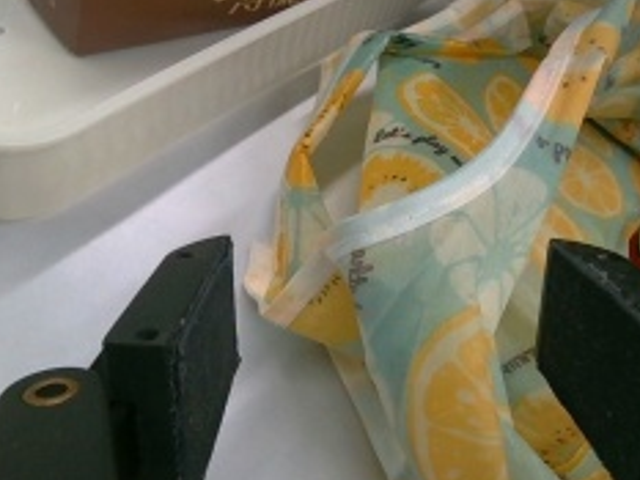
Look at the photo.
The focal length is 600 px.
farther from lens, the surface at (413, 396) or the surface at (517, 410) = surface at (517, 410)
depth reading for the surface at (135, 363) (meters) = 0.071
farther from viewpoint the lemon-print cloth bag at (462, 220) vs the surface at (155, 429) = lemon-print cloth bag at (462, 220)
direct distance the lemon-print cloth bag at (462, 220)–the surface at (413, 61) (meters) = 0.098
